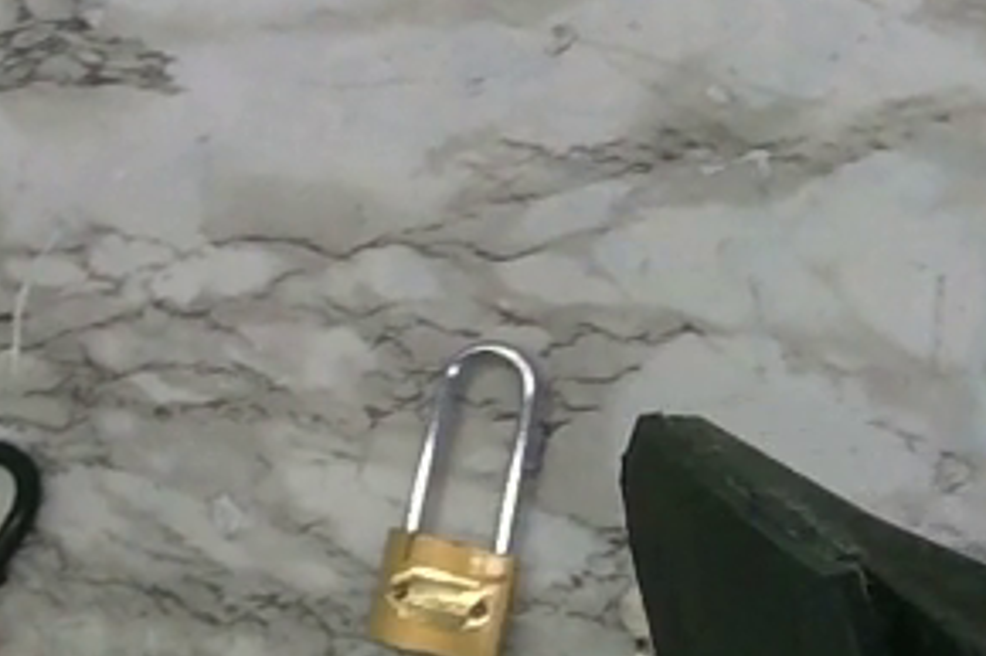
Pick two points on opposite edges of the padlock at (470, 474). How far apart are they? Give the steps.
True size ≈ 7.4 cm
Endpoints: (431, 653), (500, 344)
Apparent size = sqrt((500 - 431)^2 + (653 - 344)^2) = 317 px
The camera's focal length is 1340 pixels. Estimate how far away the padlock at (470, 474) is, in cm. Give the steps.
Distance from the camera = focal length * true size / apparent size = 1340 * 7.4 / 317 = 31.3 cm
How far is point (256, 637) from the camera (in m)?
0.316
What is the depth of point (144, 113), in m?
0.366
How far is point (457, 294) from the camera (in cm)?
32.7
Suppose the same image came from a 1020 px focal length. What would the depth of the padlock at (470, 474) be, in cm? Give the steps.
Distance from the camera = focal length * true size / apparent size = 1020 * 7.4 / 317 = 23.8 cm
